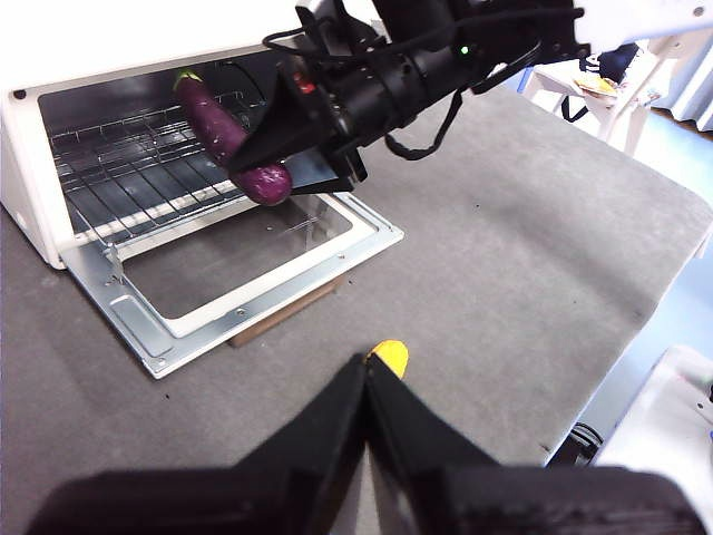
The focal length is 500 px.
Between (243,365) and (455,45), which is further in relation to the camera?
(243,365)

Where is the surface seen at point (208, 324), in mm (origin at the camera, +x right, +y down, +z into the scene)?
(-129, 47, 418)

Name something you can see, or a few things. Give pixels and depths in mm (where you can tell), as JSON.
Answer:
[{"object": "cream-white toaster oven", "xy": [35, 167], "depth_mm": 381}, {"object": "wire rack", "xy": [134, 167]}, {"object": "long glossy purple eggplant", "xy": [227, 140], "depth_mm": 419}, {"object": "dark grey felt table", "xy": [502, 245], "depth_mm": 645}]

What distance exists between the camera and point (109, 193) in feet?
1.748

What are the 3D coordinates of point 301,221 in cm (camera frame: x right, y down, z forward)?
(-7.6, -5.6, 60.4)

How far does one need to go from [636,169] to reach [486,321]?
507 millimetres

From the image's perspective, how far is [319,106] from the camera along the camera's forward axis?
35.6 cm

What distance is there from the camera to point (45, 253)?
0.448 meters

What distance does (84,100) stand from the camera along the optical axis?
0.554m

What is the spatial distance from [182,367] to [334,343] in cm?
13.8

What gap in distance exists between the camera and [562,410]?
484mm

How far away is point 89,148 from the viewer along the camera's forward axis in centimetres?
56.8

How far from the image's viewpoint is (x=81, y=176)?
1.776 ft

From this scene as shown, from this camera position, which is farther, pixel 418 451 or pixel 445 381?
pixel 445 381

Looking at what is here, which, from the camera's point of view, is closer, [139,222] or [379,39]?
[379,39]

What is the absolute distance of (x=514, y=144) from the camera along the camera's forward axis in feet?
2.748

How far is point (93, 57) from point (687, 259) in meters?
0.744

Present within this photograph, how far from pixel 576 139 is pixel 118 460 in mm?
842
